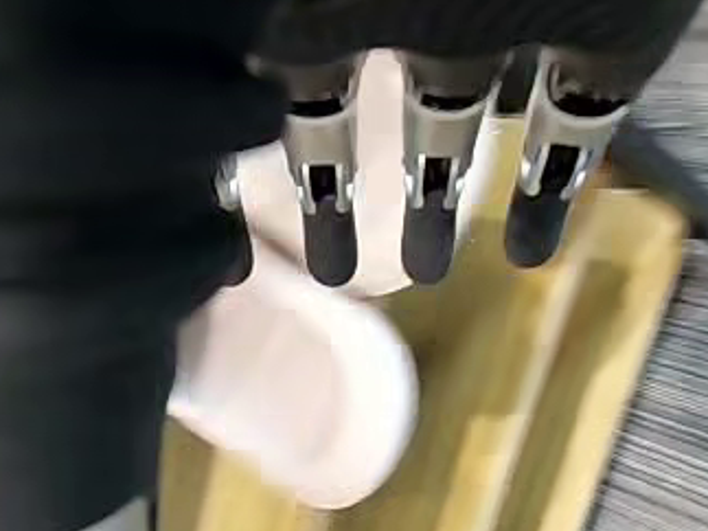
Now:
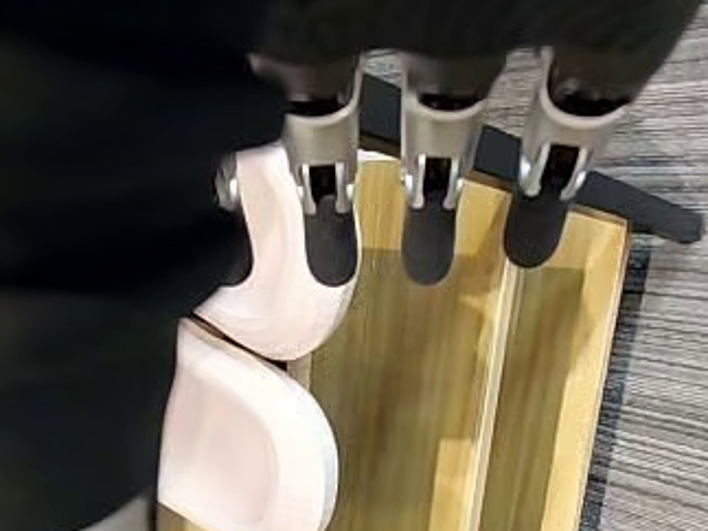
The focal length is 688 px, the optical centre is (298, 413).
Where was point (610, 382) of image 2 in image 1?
[636, 386]
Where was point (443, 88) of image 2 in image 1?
on the gripper
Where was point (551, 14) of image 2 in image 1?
on the gripper
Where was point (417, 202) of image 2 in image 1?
on the gripper
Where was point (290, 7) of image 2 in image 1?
on the gripper
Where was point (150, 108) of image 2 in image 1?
on the gripper
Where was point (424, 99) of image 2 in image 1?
on the gripper
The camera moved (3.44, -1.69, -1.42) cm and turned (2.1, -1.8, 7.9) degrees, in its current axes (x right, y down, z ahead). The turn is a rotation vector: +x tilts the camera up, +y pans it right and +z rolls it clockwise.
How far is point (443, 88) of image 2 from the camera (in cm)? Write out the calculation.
In image 1: it moves with the camera, so can't triangulate
Estimated depth ≈ 12.8 cm
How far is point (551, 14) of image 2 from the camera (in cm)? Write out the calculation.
In image 1: it moves with the camera, so can't triangulate
Estimated depth ≈ 6.9 cm
